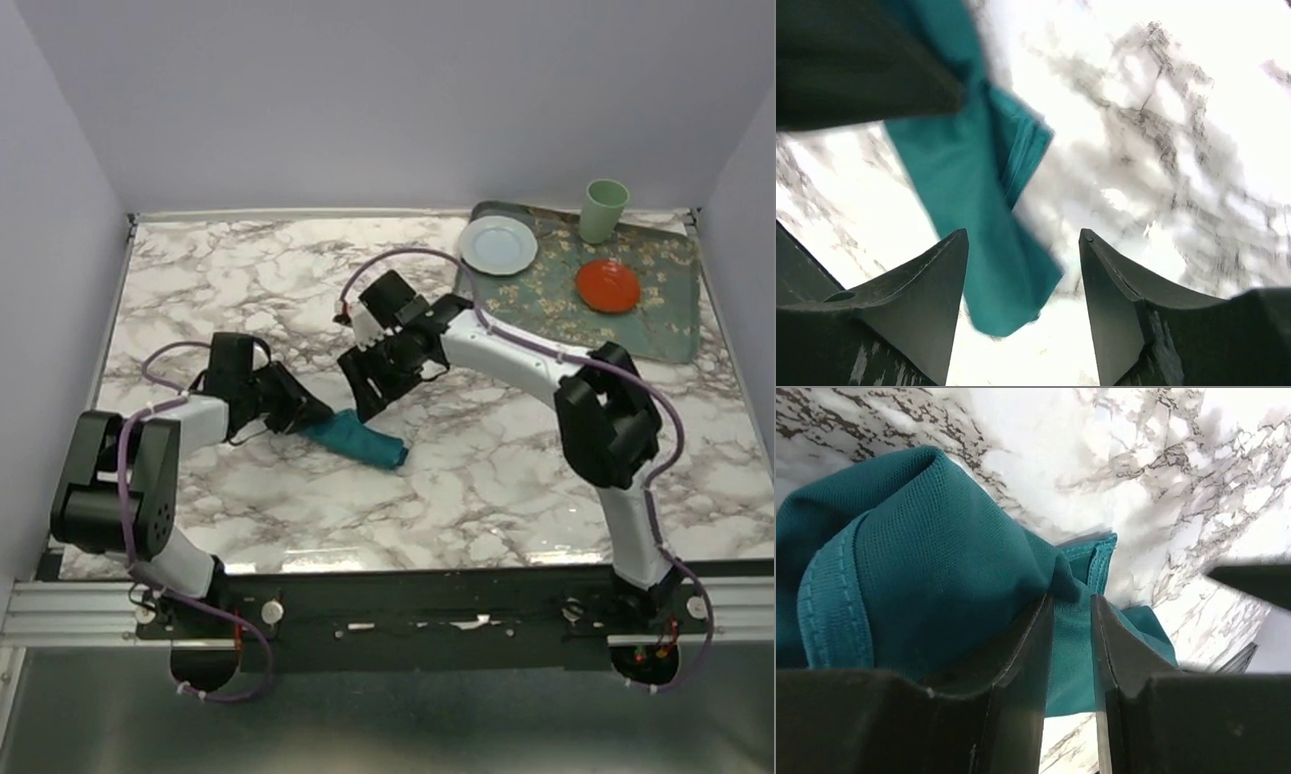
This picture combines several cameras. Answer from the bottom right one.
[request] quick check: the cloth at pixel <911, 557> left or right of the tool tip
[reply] left
